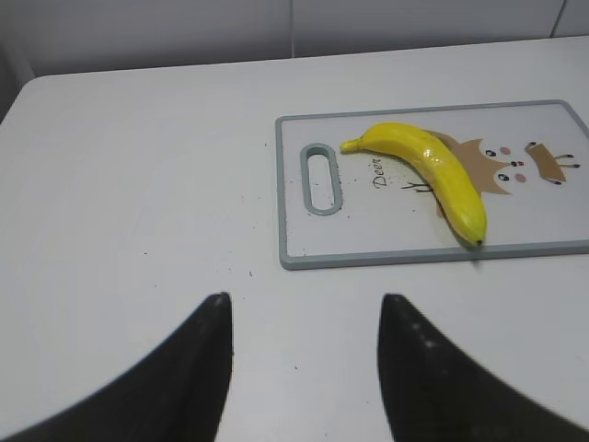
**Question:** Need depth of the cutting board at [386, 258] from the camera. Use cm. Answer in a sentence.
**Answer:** From the viewpoint of this photo, the cutting board at [386, 258] is 40.4 centimeters away.

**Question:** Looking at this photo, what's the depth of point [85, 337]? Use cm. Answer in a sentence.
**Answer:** In this image, the depth of point [85, 337] is roughly 37.0 centimeters.

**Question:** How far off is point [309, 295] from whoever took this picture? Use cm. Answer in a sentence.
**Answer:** The distance between the lens and point [309, 295] is 39.0 centimeters.

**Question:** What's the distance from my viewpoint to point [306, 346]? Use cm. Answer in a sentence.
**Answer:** The depth at point [306, 346] is 35.8 centimeters.

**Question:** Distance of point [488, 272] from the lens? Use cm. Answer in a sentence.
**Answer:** In camera coordinates, point [488, 272] has a depth of 40.2 centimeters.

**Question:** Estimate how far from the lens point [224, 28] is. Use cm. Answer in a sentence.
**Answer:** Point [224, 28] sits 65.8 centimeters from the camera.

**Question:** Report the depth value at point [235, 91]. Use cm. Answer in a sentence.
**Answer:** The distance from the camera to point [235, 91] is 60.1 centimeters.

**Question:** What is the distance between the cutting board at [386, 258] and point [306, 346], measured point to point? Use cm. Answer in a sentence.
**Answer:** The Euclidean distance from the cutting board at [386, 258] to point [306, 346] measures 10.8 centimeters.

